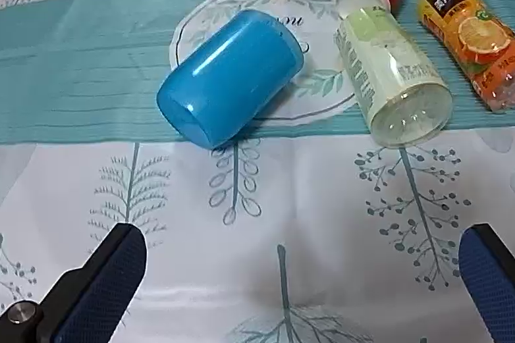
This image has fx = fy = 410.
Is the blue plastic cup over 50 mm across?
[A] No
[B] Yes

[B]

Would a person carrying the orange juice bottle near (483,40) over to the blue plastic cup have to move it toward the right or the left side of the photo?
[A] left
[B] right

[A]

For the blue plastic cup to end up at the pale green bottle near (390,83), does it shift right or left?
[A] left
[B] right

[B]

